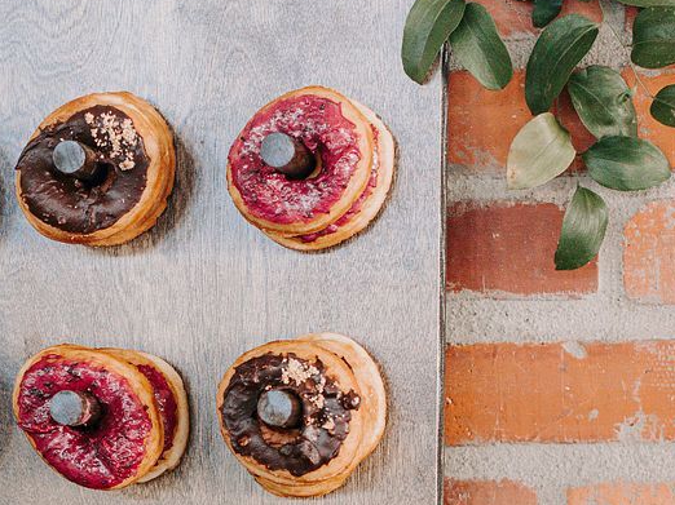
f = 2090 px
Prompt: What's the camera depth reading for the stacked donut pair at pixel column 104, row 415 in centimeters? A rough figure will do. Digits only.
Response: 111

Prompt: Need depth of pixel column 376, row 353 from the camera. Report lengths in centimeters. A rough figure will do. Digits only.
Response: 112

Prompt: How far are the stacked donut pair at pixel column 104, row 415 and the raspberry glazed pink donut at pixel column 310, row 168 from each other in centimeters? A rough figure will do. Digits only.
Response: 17

